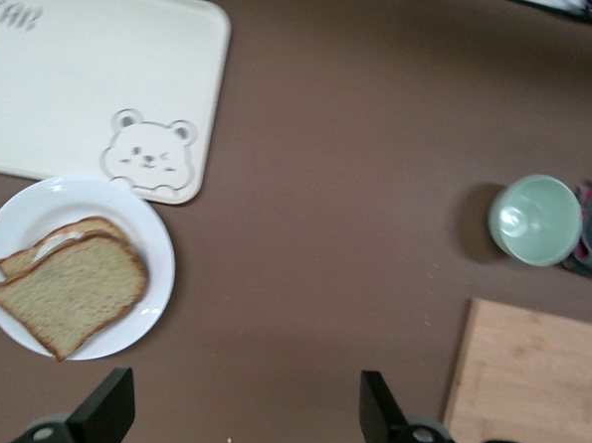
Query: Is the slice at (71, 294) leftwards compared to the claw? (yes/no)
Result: yes
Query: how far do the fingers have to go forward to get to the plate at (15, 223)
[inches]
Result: That'd be 12.3 in.
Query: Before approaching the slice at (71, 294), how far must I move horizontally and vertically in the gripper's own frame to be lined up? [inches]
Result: To line the gripper up with the slice at (71, 294) in its own frame, it should move 8.8 in to the left and 1.4 in down.
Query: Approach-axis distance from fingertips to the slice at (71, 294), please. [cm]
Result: Approximately 27.8 cm.
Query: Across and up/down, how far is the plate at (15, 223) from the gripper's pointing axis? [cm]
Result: The gripper should go 30.4 cm to the left and 4.4 cm up.
